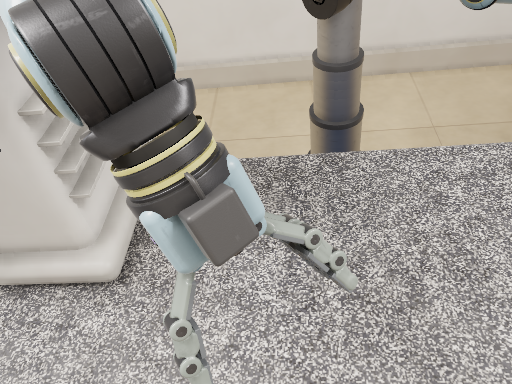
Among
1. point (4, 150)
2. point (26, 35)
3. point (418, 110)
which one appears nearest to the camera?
point (26, 35)

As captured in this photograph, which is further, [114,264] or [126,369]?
[114,264]

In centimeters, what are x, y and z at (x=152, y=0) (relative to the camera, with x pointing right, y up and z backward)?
(-5.2, 9.7, -20.9)

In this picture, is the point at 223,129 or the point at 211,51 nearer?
the point at 223,129

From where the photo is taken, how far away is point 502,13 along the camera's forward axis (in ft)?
7.62

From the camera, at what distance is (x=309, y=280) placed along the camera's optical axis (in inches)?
25.66

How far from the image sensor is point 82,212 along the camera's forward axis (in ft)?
2.15

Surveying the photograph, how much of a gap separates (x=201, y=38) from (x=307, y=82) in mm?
702

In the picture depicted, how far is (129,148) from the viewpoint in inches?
8.64

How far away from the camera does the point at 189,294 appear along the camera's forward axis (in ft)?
0.88

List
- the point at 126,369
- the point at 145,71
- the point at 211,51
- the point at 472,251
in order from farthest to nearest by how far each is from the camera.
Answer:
the point at 211,51, the point at 472,251, the point at 126,369, the point at 145,71

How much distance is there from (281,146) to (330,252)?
1.89m

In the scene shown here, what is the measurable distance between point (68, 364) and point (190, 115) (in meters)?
0.52

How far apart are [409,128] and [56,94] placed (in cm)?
217.1

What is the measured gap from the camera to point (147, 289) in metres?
0.67

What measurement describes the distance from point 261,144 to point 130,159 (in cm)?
199.0

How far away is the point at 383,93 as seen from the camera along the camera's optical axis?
7.891ft

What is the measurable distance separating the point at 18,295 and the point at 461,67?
261.1 cm

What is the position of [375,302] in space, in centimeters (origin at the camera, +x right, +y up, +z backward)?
(17.8, -16.4, -61.3)

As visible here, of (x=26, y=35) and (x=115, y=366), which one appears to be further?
(x=115, y=366)

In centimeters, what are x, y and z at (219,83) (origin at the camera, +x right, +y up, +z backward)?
(-23.4, 69.5, -263.9)

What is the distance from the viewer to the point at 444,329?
57.3 cm

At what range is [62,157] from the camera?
60.5 centimetres
